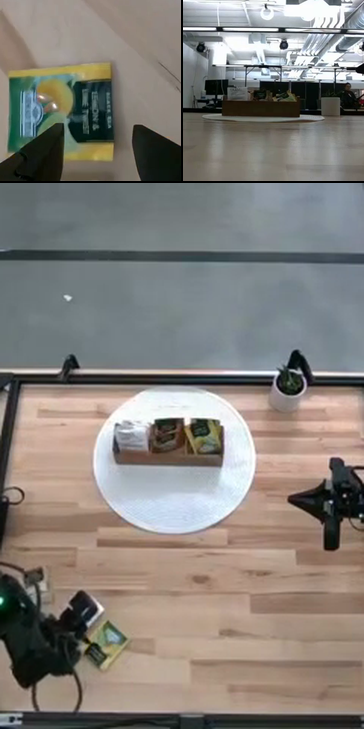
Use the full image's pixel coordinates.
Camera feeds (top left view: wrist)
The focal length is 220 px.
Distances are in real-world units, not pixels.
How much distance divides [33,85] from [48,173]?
10.0cm

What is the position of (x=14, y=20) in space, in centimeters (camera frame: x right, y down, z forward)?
(-6.2, -5.6, 17.9)

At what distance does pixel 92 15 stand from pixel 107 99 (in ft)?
0.216

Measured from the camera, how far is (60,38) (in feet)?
0.560

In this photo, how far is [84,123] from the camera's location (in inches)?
6.00

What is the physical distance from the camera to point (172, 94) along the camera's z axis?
0.151m

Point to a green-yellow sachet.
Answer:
[61, 111]

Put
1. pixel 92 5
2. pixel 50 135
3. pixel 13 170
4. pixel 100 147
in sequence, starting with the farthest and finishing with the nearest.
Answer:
pixel 92 5, pixel 100 147, pixel 50 135, pixel 13 170

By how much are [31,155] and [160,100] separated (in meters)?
0.106

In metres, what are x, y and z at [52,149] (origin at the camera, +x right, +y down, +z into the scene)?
(-0.013, 0.021, 0.076)

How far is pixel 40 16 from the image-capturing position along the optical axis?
0.579 feet

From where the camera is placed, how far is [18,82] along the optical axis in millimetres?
165

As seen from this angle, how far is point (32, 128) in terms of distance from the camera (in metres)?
0.157

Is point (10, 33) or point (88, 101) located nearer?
point (88, 101)

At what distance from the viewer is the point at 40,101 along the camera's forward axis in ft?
0.524

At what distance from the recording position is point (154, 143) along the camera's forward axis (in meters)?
0.082

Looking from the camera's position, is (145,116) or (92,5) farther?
(92,5)

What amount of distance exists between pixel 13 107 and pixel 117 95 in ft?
0.251
